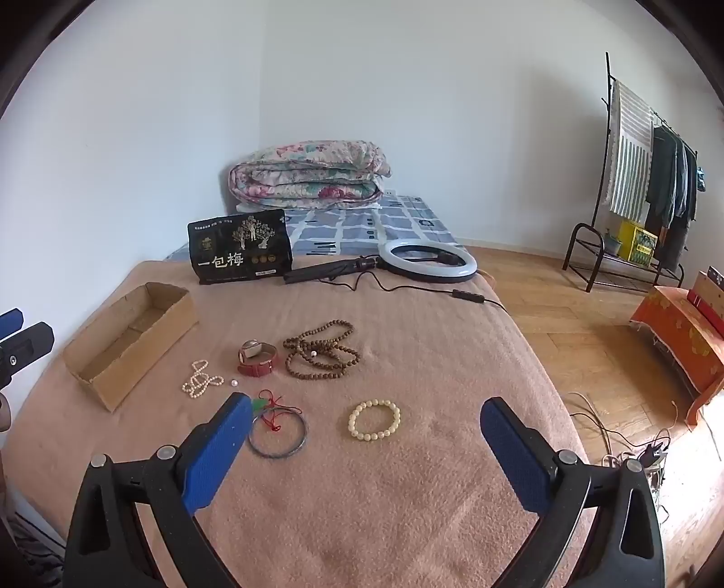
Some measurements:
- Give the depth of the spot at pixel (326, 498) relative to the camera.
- 229 millimetres
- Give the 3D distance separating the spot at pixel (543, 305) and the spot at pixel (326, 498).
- 1347 millimetres
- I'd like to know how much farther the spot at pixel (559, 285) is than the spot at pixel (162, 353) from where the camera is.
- 1021 millimetres
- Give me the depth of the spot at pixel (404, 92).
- 1248 millimetres
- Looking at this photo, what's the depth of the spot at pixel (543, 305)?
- 1182 millimetres
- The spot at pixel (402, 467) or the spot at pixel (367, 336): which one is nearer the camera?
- the spot at pixel (402, 467)
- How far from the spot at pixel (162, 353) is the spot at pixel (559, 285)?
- 1851 millimetres
